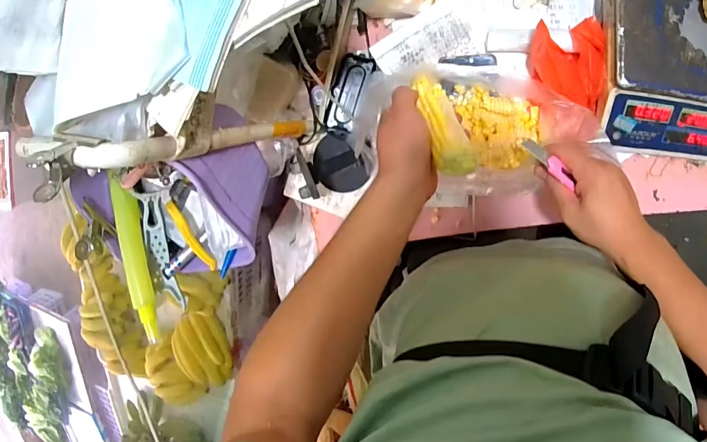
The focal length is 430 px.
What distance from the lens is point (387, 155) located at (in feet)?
1.379

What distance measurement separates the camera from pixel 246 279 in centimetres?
119.2

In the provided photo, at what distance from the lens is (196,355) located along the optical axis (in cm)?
98.0

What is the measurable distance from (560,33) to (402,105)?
0.878 feet

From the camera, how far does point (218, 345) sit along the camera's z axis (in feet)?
3.306

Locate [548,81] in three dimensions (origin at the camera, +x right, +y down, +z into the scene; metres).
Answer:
(0.216, -0.173, 0.448)

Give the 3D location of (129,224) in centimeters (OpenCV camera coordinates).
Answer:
(-27.3, -0.7, 46.1)

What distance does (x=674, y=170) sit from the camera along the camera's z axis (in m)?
0.510

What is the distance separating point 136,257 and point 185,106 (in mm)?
239

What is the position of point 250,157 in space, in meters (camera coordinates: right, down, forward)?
(-0.117, -0.071, 0.461)

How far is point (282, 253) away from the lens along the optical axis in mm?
1036

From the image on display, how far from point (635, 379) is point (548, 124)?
1.164 ft

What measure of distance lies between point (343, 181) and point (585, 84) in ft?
1.171

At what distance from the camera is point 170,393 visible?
1.132m

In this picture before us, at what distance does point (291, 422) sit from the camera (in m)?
0.327

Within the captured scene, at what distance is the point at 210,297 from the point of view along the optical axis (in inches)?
37.00
